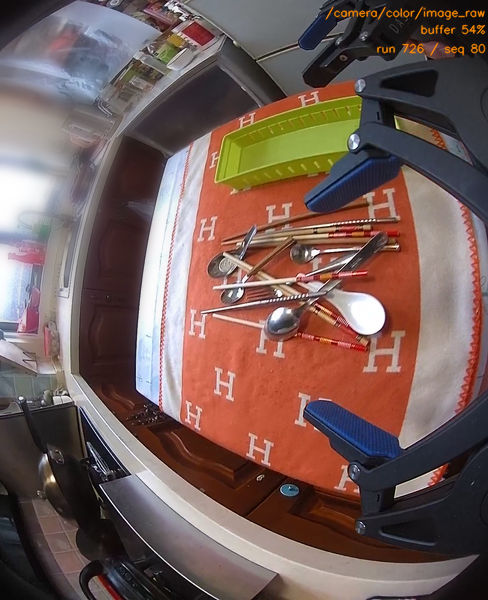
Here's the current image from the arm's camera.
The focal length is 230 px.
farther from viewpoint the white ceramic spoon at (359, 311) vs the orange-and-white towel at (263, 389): the orange-and-white towel
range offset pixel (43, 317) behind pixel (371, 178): 0.931 m
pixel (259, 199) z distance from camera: 0.343 m
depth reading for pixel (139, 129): 0.745 m
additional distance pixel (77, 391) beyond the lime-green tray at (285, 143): 0.332 m
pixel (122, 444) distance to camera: 0.396 m
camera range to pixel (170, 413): 0.437 m
